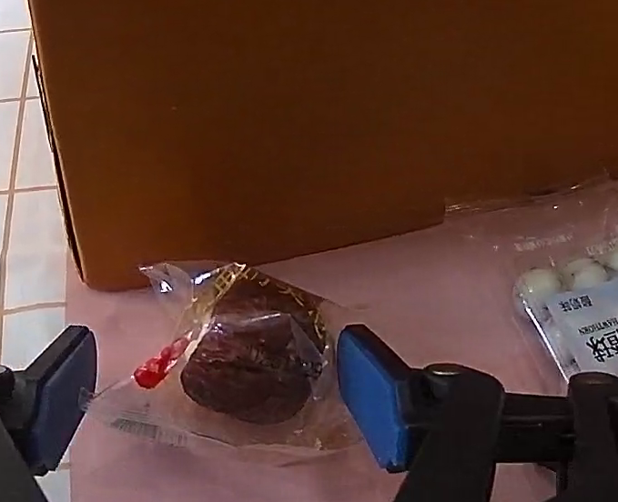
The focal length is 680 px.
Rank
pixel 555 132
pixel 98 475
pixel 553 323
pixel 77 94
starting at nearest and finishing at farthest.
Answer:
pixel 77 94 → pixel 98 475 → pixel 553 323 → pixel 555 132

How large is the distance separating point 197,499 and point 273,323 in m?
0.048

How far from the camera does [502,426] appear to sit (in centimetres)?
9.4

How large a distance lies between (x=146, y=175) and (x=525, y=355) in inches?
4.53

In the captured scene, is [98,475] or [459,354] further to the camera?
[459,354]

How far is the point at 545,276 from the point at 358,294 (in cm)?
5.5

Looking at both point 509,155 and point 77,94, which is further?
point 509,155

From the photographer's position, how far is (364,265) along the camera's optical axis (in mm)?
201

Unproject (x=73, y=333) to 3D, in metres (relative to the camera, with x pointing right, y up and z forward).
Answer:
(-0.046, -0.017, 0.129)

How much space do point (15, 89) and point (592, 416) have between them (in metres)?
0.222

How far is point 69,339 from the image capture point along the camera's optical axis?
12.4cm

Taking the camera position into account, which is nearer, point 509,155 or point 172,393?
point 172,393

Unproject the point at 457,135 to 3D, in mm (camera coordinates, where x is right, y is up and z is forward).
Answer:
(41, 31, 180)

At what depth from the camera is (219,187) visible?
0.163 metres

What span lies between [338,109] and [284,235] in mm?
45

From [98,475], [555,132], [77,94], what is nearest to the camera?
[77,94]

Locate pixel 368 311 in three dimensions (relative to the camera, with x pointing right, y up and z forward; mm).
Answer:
(17, -17, 191)

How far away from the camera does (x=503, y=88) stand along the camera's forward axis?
0.172 meters

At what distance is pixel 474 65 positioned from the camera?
0.160 metres

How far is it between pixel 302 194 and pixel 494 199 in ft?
0.239

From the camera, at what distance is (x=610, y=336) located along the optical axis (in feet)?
0.567

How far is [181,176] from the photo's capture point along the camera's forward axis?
0.155m

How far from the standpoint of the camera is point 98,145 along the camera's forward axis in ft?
0.456
